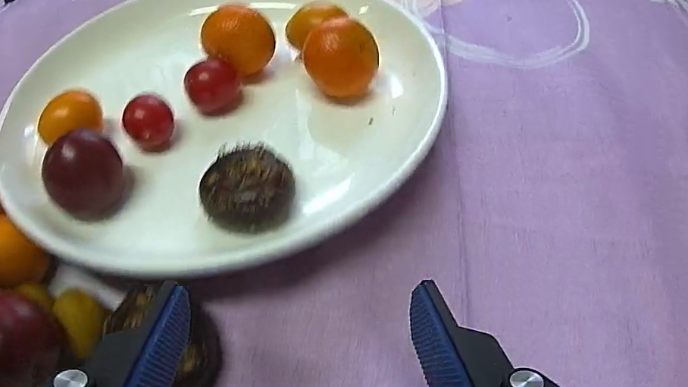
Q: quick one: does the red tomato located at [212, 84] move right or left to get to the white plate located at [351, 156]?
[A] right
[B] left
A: [A] right
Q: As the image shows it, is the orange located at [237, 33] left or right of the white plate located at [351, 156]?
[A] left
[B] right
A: [A] left
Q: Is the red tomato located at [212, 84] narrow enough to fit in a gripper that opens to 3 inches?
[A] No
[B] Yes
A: [B] Yes
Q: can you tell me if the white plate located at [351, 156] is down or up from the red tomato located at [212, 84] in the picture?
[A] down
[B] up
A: [A] down
